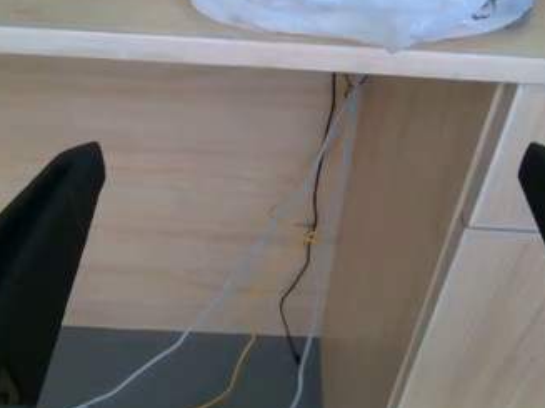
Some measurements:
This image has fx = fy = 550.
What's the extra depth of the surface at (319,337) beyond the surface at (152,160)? about 279 mm
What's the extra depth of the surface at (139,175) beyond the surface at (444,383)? about 431 mm
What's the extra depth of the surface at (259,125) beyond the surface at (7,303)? about 861 mm
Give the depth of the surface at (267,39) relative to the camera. about 350 mm
